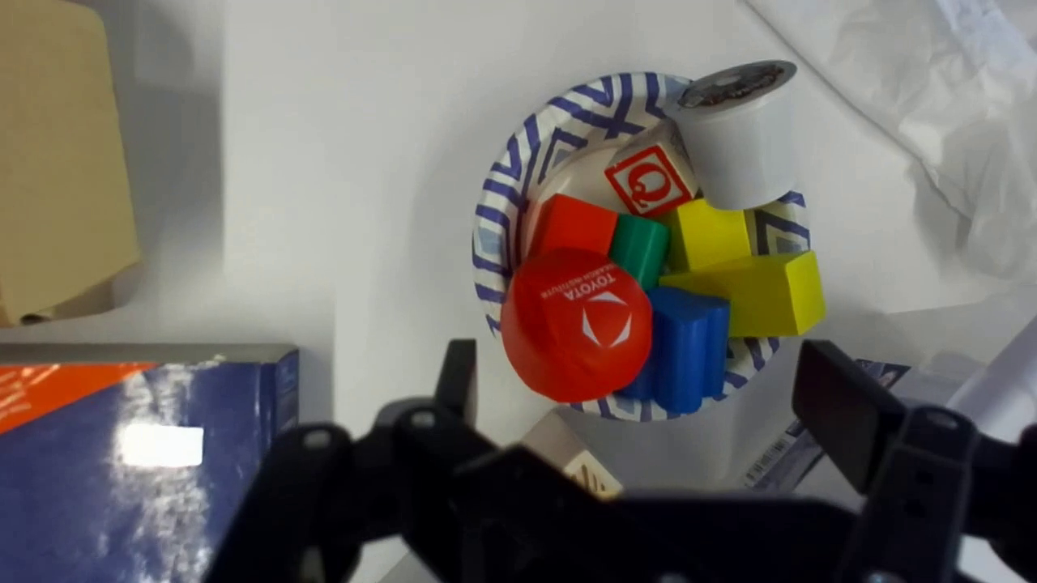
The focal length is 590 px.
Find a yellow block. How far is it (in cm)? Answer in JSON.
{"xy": [707, 229], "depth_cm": 26.4}
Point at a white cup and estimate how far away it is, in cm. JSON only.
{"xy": [732, 110], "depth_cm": 21.7}
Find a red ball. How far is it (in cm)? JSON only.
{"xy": [578, 306], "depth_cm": 21.3}
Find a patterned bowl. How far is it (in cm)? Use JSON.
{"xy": [567, 140], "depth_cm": 26.1}
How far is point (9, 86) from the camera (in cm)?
18.8
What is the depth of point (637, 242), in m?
0.27
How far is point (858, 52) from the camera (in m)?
0.29
